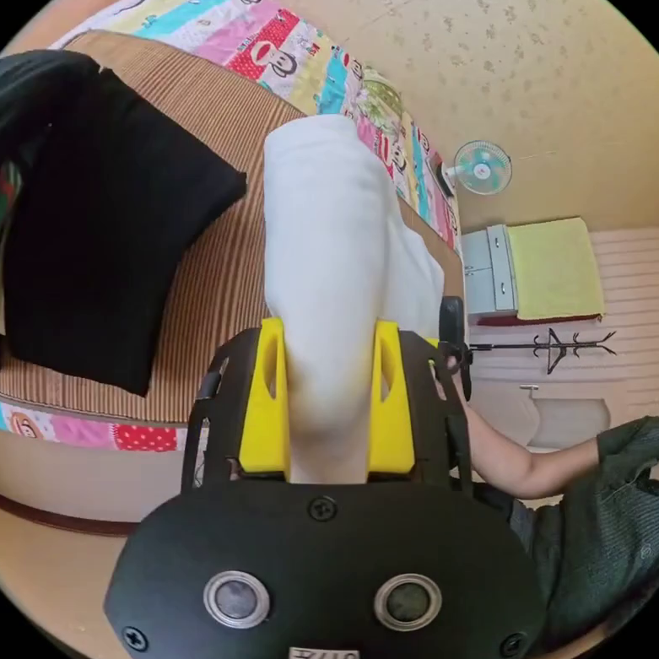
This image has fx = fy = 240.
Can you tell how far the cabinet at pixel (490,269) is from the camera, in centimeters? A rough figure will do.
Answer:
211 centimeters.
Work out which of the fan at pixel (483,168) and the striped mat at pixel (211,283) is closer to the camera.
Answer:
The striped mat.
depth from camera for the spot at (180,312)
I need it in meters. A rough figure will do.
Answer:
0.37 meters.
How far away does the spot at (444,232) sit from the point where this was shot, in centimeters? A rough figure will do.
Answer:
126 centimeters.
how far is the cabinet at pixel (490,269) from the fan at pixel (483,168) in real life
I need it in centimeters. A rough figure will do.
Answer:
129 centimeters.
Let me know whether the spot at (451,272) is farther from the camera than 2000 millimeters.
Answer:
No.
